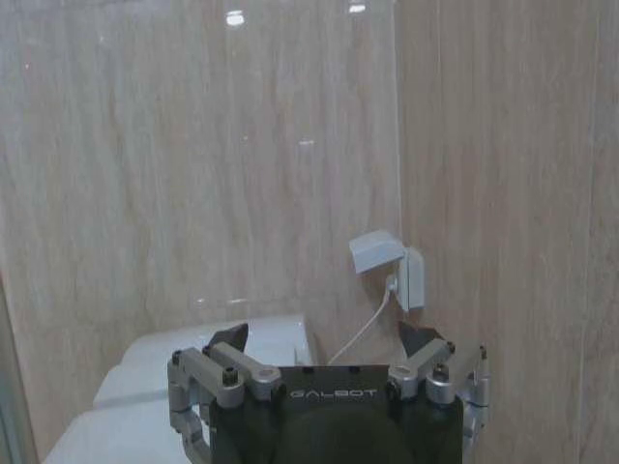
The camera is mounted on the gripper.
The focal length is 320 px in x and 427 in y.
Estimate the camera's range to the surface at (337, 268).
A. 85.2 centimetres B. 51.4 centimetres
A.
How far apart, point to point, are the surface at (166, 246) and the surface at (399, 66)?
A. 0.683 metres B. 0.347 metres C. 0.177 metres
A.
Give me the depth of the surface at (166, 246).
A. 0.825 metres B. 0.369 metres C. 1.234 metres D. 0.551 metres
A.
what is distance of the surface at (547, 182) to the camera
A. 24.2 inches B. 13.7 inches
B.
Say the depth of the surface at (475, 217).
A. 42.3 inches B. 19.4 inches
B.
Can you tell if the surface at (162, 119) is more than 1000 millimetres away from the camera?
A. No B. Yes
A.
